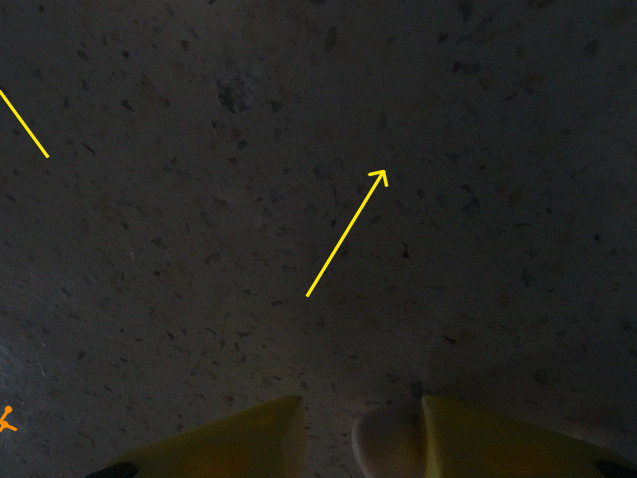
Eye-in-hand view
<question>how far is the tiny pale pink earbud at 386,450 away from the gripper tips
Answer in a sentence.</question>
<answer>That's about 10 millimeters.</answer>
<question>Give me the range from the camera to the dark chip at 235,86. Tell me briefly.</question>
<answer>Depth: 78 millimeters.</answer>
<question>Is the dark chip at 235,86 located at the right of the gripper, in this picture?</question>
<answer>nope</answer>
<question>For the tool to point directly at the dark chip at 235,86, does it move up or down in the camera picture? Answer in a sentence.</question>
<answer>I'd say up.</answer>
